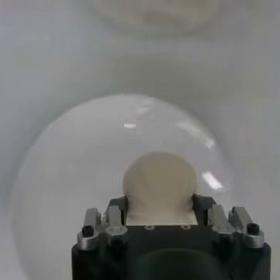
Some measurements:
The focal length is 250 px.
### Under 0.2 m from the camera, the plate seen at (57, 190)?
No.

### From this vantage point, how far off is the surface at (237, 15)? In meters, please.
Approx. 0.440 m.

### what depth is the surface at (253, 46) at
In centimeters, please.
Approx. 44.2 cm.

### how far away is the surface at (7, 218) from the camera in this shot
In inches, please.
Approx. 13.1 in.

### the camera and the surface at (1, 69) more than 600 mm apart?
No.

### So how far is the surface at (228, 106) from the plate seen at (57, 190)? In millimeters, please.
Approx. 301 mm.

